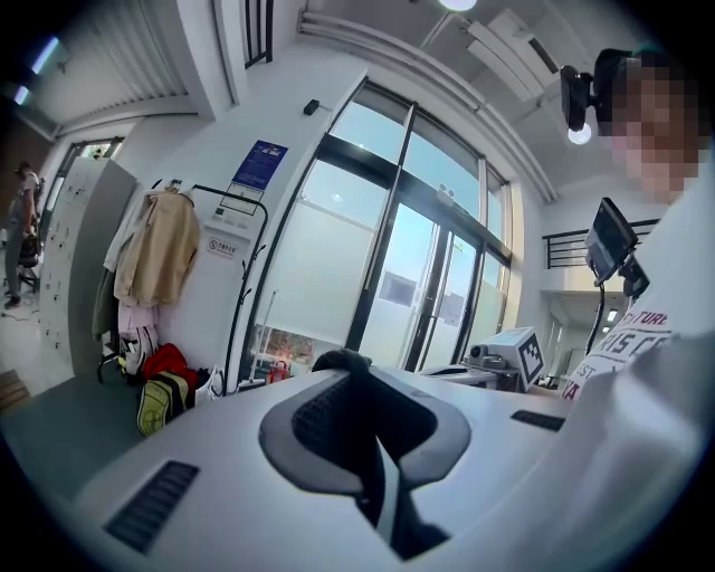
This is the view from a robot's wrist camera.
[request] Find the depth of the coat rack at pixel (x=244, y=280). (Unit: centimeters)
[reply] 92.1 cm
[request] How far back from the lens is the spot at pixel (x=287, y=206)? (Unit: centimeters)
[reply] 142.7 cm
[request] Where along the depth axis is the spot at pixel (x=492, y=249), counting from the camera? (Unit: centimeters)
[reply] 229.1 cm
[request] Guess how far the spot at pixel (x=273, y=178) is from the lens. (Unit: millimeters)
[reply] 1140 mm
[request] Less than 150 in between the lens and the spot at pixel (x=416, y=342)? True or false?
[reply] true
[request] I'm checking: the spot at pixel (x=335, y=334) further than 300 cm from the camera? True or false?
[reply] false
